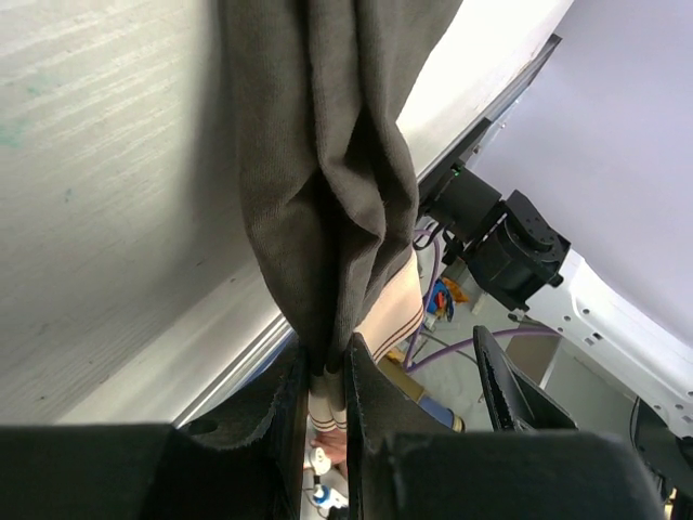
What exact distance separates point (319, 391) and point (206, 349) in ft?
0.294

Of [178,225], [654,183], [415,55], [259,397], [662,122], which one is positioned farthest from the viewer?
[654,183]

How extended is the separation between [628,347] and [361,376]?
406 millimetres

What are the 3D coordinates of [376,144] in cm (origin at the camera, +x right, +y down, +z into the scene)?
(0.6, -3.2, 11.5)

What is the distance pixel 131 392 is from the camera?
0.533ft

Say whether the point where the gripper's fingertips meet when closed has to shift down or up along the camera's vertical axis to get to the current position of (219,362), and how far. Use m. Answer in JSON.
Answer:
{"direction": "down", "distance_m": 0.033}

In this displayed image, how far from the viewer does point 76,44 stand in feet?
0.193

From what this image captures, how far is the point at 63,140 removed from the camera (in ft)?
0.220

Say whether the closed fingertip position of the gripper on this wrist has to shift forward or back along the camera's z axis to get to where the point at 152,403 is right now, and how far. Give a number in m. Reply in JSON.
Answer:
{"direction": "forward", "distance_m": 0.043}

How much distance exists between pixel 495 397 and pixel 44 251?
6.25 inches

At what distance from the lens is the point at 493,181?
76.5 centimetres

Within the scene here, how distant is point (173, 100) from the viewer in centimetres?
8.1

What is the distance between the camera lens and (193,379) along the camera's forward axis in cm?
22.2

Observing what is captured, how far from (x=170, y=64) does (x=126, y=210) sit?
33 mm

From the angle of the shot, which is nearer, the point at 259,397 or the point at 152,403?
the point at 259,397

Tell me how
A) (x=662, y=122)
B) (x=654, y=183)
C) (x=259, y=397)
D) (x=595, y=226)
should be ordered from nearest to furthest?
(x=259, y=397), (x=662, y=122), (x=654, y=183), (x=595, y=226)

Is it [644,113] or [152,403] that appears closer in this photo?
[152,403]

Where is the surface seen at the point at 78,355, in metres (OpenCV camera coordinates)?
(-0.075, 0.025, 0.113)

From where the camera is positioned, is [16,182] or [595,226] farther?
[595,226]

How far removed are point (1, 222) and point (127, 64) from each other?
33 mm

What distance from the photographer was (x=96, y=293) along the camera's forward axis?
4.00 inches

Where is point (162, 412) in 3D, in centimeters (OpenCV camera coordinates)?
(-9.9, 7.7, 21.7)

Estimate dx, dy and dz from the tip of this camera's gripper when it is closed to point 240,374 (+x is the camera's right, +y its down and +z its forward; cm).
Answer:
(-7.2, 5.4, 15.1)

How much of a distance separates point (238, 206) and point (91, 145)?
62 millimetres

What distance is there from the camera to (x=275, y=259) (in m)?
0.113

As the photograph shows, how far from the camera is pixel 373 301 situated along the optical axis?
0.153m

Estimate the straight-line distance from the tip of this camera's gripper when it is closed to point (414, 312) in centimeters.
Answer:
4.8
